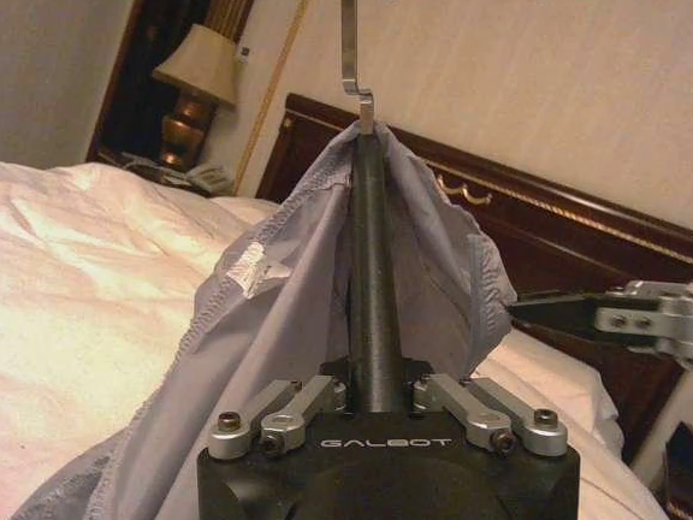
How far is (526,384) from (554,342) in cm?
61.8

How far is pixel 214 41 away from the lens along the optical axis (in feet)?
7.833

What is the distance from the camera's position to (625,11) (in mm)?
1646

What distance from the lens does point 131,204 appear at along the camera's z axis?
1.358 m

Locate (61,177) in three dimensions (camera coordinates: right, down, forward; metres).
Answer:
(-0.928, -0.269, 1.534)

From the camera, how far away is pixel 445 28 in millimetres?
2010

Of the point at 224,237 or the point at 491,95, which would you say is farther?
the point at 491,95

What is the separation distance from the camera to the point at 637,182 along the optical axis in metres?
1.592

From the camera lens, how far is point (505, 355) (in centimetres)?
127.9

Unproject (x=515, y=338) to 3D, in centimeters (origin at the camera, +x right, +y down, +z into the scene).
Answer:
(53.6, 25.0, 149.9)

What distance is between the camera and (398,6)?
214.1 centimetres

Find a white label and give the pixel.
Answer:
[249,270]

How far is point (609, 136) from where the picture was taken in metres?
1.647

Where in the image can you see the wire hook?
(351, 41)

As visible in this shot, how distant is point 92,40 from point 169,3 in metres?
0.592

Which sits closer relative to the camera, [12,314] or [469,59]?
[12,314]

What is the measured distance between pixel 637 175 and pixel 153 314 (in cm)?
158.0

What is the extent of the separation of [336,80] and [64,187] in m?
1.358

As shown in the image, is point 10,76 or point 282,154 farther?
point 10,76
